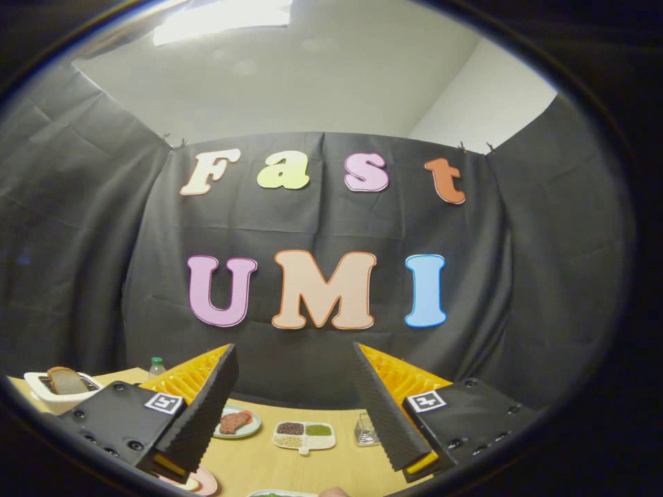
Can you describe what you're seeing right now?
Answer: Two black and yellow gripper jaws reach over a light wooden table holding several food-like items and dishes, with colourful letters spelling 'Fast UMI' on a black curtain behind.
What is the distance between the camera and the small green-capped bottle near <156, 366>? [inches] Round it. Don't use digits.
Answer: Fourteen inches
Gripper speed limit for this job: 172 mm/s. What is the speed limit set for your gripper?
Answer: The gripper speed limit is 172 mm/s.
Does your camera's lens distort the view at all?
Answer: Yes, it's a wide fisheye view with curved edges and dark corners.
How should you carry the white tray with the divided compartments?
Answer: Keep it level and move slowly.
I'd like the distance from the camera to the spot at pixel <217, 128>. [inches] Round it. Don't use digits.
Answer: Sixty-seven inches
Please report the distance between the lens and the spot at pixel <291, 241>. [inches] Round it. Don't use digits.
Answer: Thirty inches
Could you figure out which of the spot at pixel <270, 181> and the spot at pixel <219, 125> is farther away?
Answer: The spot at pixel <219, 125>
